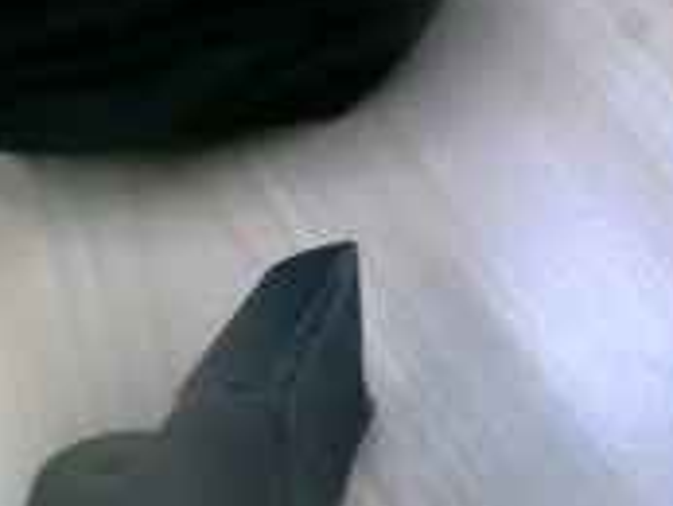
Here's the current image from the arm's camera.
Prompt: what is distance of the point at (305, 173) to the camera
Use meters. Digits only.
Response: 0.134

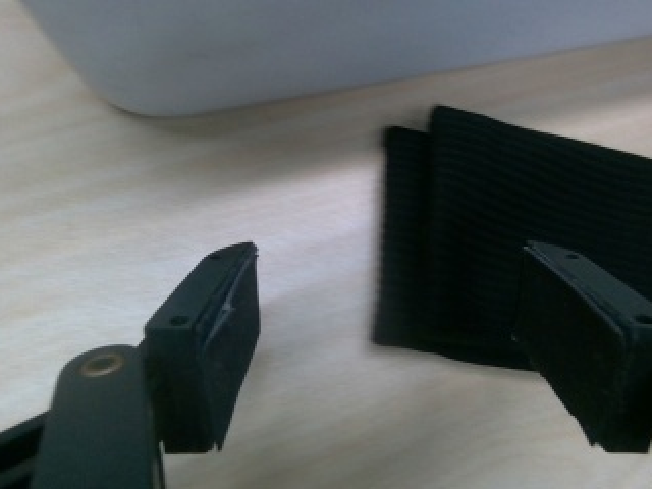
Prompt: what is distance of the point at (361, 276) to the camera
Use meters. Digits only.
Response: 0.136

